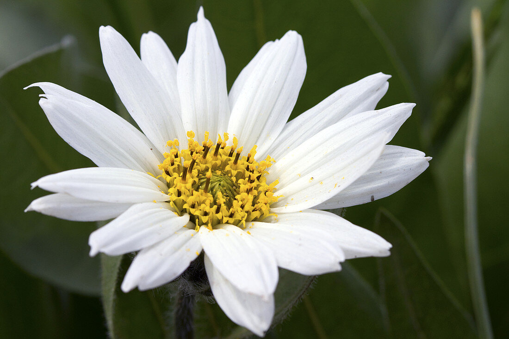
How far does the white petal at (334, 157) extend at its longest? Roughly is fine.
4 cm
Depth estimate for the white petal at (334, 157), please. Roughly is fine.
17 cm
